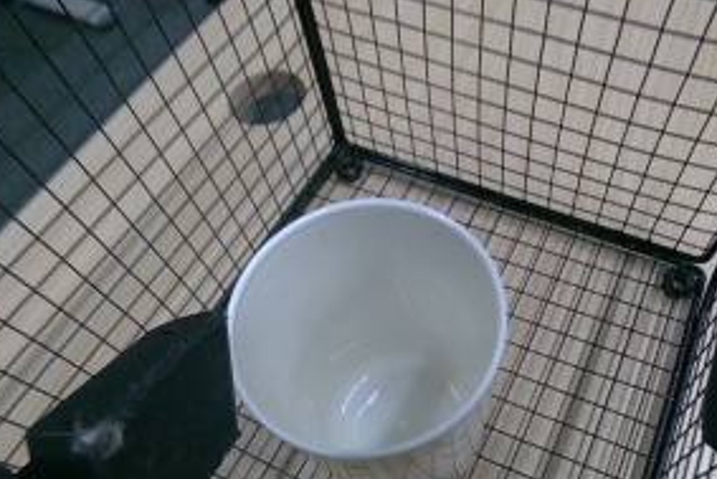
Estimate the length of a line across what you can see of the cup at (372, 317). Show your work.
Actual size: about 7.3 cm
Endpoints: (324, 463), (411, 204)
Apparent size = sqrt((411 - 324)^2 + (463 - 204)^2) = 273 px
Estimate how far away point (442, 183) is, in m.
0.292
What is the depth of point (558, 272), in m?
0.265
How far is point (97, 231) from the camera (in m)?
0.298
